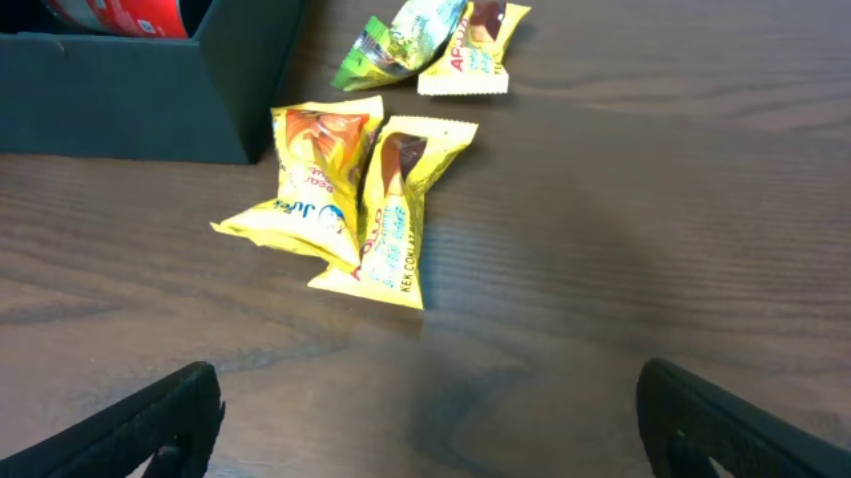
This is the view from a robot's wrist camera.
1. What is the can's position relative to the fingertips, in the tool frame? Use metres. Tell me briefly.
It's 0.131 meters left, 0.081 meters up and 0.155 meters forward.
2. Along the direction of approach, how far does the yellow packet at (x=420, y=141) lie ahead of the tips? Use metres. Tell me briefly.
Still 0.150 meters.
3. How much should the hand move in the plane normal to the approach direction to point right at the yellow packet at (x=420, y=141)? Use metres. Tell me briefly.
Move the gripper 0.001 meters left and 0.024 meters up.
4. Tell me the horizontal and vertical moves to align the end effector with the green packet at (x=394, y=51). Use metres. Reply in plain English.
0.018 meters left and 0.066 meters up to line up with the green packet at (x=394, y=51).
